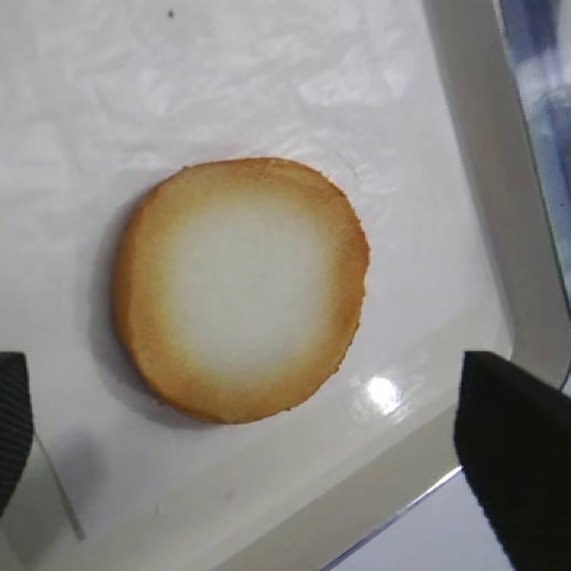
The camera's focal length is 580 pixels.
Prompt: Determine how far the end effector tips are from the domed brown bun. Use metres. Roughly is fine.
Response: about 0.10 metres

